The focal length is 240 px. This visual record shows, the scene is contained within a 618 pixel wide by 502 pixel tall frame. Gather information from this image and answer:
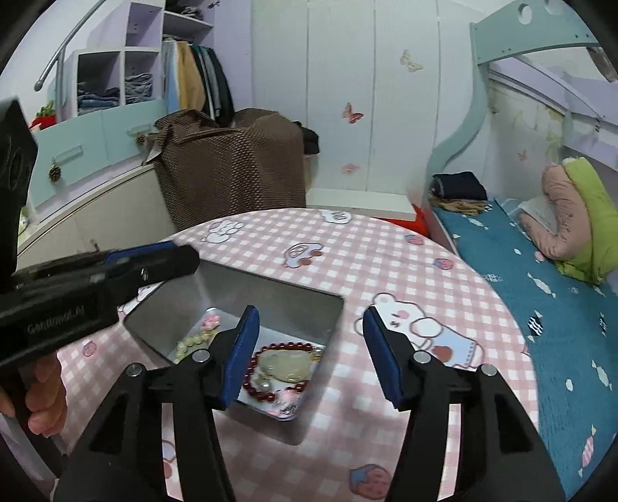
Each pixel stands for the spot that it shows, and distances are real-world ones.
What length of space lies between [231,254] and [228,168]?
20.68 inches

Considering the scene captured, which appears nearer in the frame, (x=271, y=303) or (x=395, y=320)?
(x=271, y=303)

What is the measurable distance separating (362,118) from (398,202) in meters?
0.544

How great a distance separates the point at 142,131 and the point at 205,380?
3.652ft

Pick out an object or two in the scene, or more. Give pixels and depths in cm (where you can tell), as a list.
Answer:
- shiny metal tin (270, 285): 17.9 cm
- pink checked cloth (367, 263): 30.3 cm
- low cabinet (79, 211)
- teal sheet (541, 309)
- pale pendant (281, 365): 17.4 cm
- cream bead string (192, 341)

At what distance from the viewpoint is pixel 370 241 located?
346mm

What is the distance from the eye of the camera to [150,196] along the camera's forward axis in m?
0.809

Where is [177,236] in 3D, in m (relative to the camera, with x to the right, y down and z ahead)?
(-0.231, -0.026, 0.377)

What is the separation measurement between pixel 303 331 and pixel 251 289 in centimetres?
5.6

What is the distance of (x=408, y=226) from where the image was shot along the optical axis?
117.6 centimetres

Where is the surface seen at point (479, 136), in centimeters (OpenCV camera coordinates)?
(106.2, -71.6, 106.8)

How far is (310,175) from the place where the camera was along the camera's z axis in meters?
1.492

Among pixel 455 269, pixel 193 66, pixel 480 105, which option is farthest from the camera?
pixel 480 105

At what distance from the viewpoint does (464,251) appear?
0.817m

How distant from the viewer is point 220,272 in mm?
195

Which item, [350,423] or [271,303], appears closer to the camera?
[350,423]

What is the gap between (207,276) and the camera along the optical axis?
0.206m

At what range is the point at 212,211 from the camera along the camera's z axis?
0.857m
